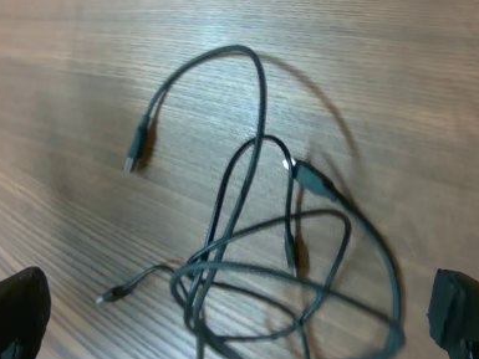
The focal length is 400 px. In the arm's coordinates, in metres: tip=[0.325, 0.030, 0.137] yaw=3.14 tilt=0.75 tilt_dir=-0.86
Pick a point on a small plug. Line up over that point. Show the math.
Small plug: at (141, 136)
Where the gripper would land: (389, 233)
Offset right in the image ~ -0.195 m
Offset up in the image ~ 0.067 m
Image right, in the arm's axes = (cos(yaw), sin(yaw)) = (cos(3.14), sin(3.14)) = (-1.000, 0.002)
Image up, in the arm's axes = (-sin(yaw), cos(yaw)) = (-0.002, -1.000)
Move = offset right * image right + offset up * image up = -0.195 * (-1.000, 0.002) + 0.067 * (-0.002, -1.000) = (0.195, -0.067) m
Target = tip + move = (0.325, 0.030) + (0.195, -0.067) = (0.520, -0.037) m
Distance to move = sqrt(0.195**2 + (-0.067)**2) = 0.206 m
Lined up to begin with (within 0.02 m)? 0.206 >= 0.02, so no
